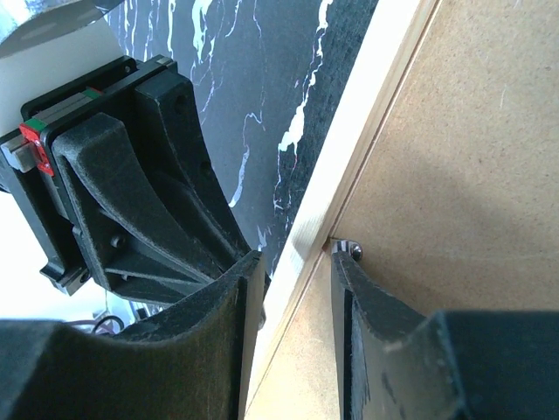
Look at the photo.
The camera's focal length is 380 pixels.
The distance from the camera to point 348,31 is 14.5cm.
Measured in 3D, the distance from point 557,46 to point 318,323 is 13.7cm.
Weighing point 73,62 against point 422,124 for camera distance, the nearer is point 422,124.
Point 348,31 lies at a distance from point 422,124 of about 5.7cm.
